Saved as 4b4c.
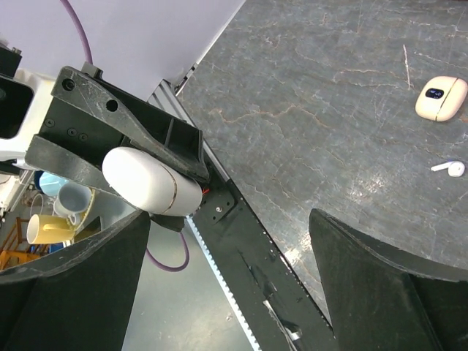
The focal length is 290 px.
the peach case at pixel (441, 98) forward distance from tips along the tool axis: 207 millimeters
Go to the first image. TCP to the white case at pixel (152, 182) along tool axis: 6 millimeters
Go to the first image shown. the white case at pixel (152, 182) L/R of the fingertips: left
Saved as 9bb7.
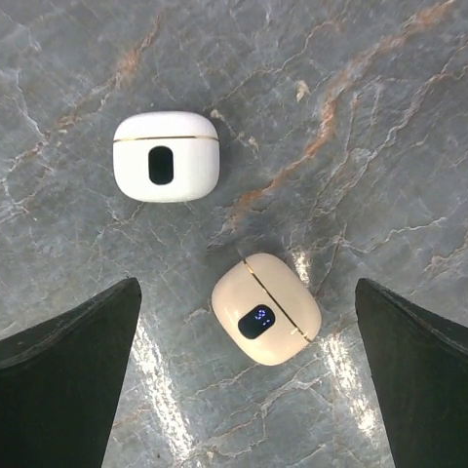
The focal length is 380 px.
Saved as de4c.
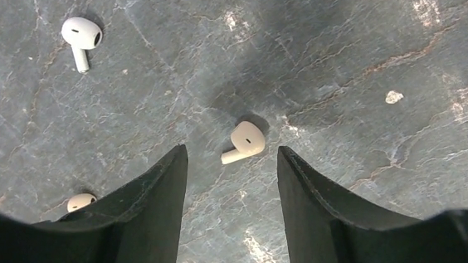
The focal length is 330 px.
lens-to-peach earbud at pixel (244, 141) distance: 163 millimeters
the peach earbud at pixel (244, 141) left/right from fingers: right: 6 millimeters
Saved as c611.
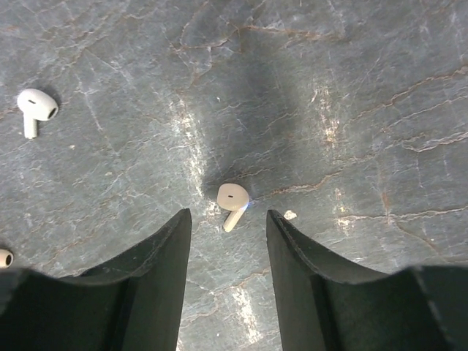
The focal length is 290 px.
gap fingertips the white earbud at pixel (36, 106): 119 millimeters
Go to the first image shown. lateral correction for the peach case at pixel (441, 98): right
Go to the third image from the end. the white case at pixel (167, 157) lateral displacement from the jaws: left: 38 millimeters
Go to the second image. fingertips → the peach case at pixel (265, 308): 38 millimeters
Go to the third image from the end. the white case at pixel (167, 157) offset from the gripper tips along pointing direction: 67 millimeters
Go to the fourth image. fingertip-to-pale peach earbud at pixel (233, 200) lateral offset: right: 2 millimeters
